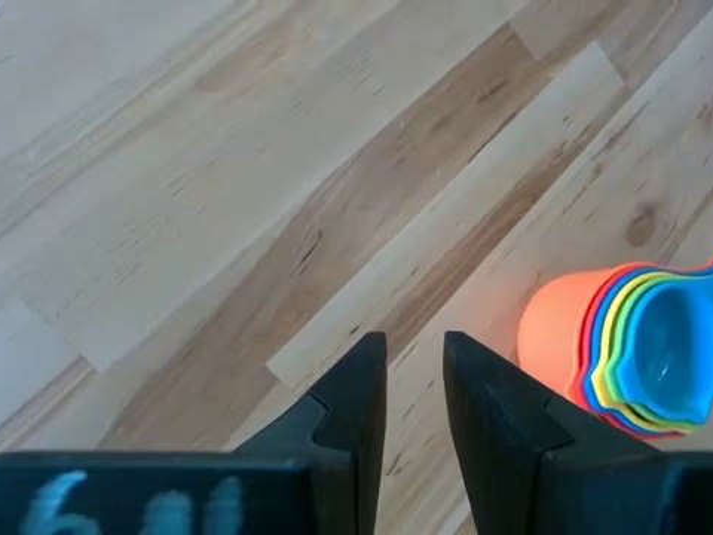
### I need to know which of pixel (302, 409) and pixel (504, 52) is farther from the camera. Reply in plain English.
Pixel (504, 52) is further away.

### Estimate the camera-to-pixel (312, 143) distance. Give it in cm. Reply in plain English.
Roughly 23.4 cm from the viewpoint.

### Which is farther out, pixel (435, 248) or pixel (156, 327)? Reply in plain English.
Pixel (435, 248) lies farther out.

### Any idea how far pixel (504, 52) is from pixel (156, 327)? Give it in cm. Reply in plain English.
About 23.5 cm.

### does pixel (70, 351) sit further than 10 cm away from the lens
yes

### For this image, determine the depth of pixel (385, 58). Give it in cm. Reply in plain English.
Roughly 24.9 cm from the viewpoint.

